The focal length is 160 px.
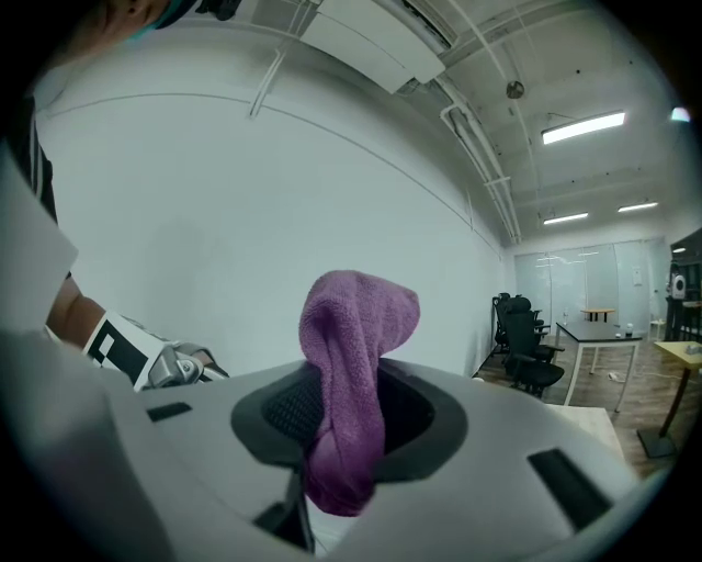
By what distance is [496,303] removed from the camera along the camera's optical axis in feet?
8.090

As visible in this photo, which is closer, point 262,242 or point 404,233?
point 262,242

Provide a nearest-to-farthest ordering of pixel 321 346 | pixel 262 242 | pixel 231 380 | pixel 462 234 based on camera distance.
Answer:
pixel 231 380, pixel 321 346, pixel 262 242, pixel 462 234

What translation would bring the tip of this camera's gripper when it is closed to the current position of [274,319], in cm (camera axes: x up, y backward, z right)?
(-10.4, -47.7, -27.5)

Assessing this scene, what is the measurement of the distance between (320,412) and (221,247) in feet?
2.073

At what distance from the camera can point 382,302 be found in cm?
10.4

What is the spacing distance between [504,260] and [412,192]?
4254 millimetres

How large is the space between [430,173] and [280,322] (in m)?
1.825

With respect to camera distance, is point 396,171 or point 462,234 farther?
point 462,234

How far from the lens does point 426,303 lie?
45.10 inches

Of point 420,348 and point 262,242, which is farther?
point 420,348

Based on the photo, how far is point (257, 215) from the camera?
0.572 meters

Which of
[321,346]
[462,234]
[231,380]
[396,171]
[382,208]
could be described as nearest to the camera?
[231,380]

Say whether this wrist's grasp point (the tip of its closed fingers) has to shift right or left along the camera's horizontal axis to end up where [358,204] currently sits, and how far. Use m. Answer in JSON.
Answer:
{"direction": "right", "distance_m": 0.053}

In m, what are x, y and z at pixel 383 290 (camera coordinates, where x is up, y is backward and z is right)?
(-0.008, -0.107, 0.022)

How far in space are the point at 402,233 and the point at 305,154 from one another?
0.736 m

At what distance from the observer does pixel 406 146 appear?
48.73 inches

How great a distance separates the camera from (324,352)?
0.086 m

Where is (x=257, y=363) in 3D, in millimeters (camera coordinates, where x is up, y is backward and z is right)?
(-315, -524, -340)

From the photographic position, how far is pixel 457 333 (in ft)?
4.856

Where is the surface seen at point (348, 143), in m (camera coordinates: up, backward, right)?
(0.835, -0.858, -0.009)

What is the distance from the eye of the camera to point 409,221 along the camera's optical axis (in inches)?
43.70

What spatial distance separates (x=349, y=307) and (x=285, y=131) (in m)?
0.993

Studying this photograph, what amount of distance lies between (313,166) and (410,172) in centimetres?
90.1

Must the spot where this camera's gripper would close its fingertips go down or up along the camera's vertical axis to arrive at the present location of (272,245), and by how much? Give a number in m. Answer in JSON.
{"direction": "up", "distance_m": 0.181}

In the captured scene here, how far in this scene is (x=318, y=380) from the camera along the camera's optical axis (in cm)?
8.2

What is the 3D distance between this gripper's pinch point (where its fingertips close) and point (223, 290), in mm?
580
